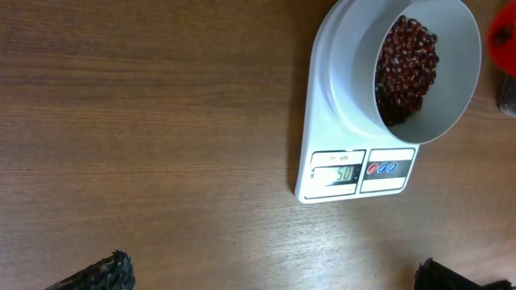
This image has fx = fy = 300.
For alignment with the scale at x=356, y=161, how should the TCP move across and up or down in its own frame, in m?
right by 0.08 m, down by 0.07 m
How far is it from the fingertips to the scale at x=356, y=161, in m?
0.25 m
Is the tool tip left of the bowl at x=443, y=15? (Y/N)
Y
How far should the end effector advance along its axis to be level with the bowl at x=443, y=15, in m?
0.22 m
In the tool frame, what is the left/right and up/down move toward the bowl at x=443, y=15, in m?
right by 0.14 m, up by 0.08 m
